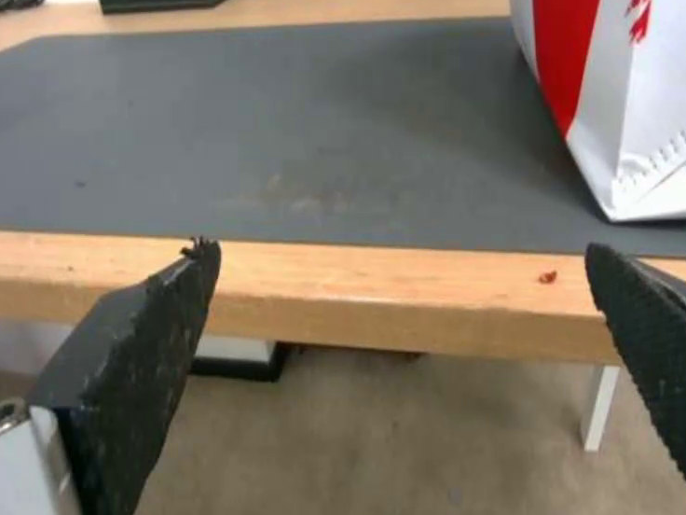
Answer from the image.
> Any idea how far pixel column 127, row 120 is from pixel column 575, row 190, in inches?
14.2 in.
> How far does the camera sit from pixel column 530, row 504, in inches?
38.8 in.
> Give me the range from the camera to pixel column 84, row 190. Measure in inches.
12.7 in.
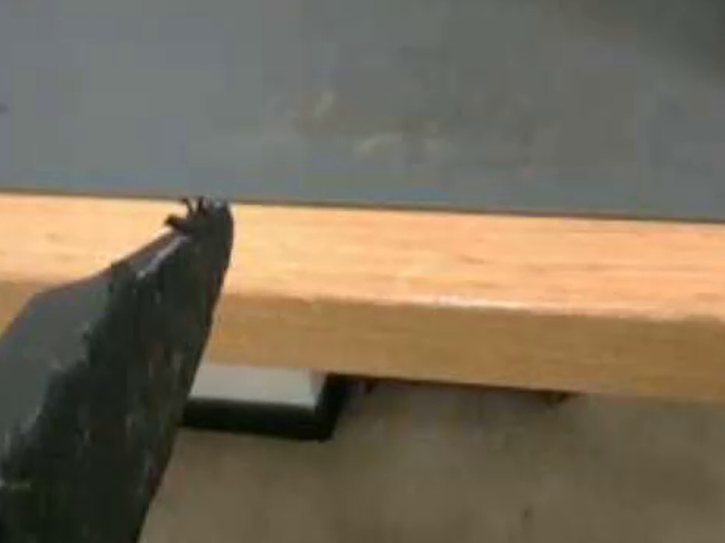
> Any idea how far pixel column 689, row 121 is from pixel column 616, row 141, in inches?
1.2 in.
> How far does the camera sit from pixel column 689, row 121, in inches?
10.4 in.
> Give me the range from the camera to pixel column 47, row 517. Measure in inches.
3.3 in.
